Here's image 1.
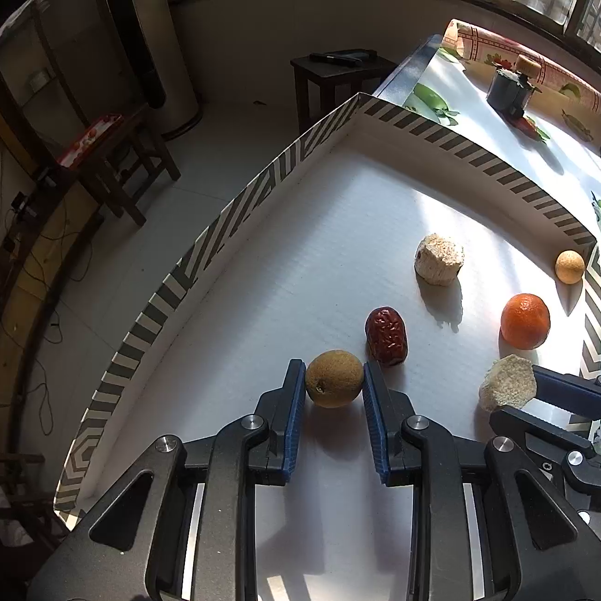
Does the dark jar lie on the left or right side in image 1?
Right
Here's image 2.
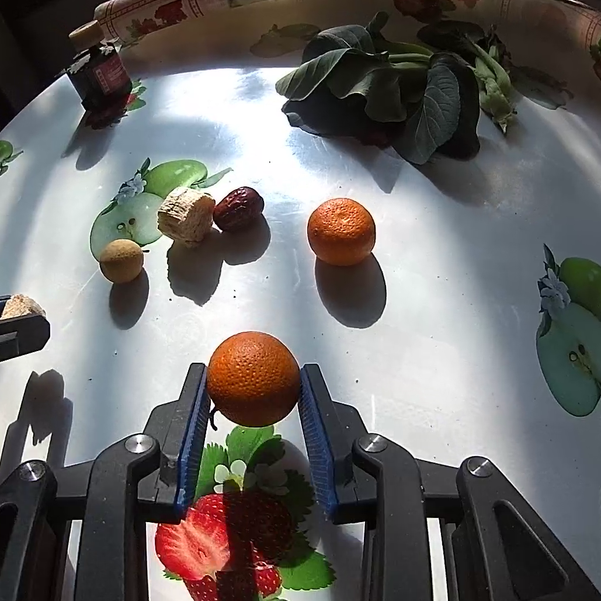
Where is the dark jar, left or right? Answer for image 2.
Left
